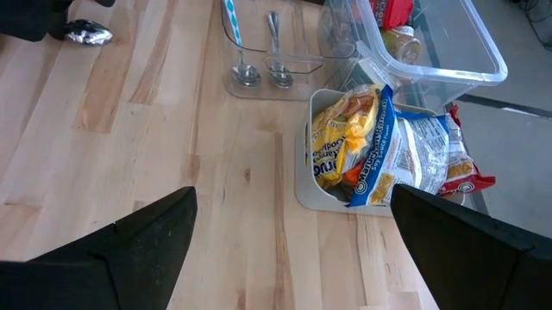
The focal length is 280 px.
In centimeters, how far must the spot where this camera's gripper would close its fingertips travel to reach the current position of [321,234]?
26.4

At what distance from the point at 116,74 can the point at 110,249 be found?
382 millimetres

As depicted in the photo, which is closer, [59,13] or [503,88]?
[59,13]

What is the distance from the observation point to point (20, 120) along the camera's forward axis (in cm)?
31.9

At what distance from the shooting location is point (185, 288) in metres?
0.292

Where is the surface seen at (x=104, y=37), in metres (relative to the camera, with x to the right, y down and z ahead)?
(-0.235, -0.161, 0.385)

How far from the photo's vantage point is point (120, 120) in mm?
350

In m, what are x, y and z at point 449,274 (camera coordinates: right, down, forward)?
(0.049, 0.034, 0.078)

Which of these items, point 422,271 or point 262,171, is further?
point 262,171

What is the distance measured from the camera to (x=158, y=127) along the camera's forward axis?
1.177 feet

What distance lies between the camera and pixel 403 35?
15.65 inches

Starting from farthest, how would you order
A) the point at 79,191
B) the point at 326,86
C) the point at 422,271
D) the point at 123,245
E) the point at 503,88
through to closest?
the point at 503,88 > the point at 326,86 > the point at 79,191 > the point at 422,271 > the point at 123,245

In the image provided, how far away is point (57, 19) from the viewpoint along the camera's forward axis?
1.103 ft

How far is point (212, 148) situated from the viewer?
0.366 m

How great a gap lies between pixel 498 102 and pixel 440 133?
2.258 metres

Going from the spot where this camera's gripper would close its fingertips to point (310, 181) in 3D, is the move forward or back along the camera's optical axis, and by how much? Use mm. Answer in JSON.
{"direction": "forward", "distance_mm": 206}

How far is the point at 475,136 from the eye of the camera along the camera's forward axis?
1812 millimetres

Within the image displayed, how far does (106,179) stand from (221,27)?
0.294 m

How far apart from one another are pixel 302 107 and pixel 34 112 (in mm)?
343

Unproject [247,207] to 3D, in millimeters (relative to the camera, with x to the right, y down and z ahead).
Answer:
(-32, 66, 345)

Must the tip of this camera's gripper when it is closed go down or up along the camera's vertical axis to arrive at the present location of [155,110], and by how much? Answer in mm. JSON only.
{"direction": "up", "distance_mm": 75}

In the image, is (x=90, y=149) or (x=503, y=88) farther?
(x=503, y=88)

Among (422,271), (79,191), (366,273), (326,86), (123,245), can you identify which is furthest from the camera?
(326,86)

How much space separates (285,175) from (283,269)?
0.387ft

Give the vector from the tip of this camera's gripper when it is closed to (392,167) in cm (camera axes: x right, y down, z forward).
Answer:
(11.2, -0.4, 18.1)

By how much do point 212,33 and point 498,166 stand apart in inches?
78.92

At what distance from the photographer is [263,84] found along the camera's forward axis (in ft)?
1.402
